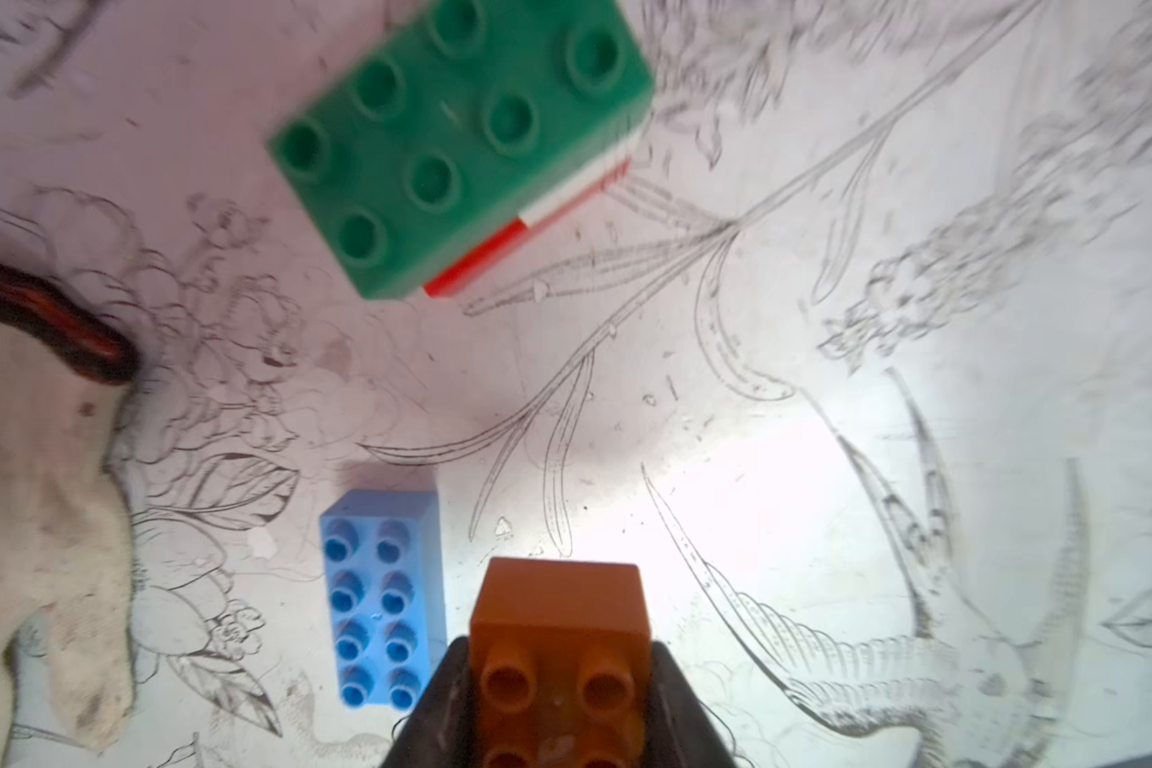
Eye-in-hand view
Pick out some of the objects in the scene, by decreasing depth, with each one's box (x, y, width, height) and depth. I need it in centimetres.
1. blue toy brick: [320, 490, 127, 221], 13.9 cm
2. green toy brick: [268, 0, 386, 298], 7.6 cm

